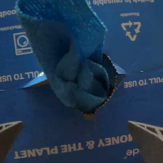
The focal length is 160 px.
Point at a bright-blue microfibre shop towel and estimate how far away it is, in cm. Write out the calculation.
Location: (64, 44)
Endpoints: (37, 60), (105, 26)
Size in pixels = sqrt((105 - 37)**2 + (60 - 26)**2) = 76 px
Actual size ~ 4.5 cm
Distance = focal length * actual size / size in pixels = 160 * 4.5 / 76 = 9.5 cm
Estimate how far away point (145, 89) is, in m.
0.140
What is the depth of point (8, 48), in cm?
12.8
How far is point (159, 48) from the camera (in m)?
0.138
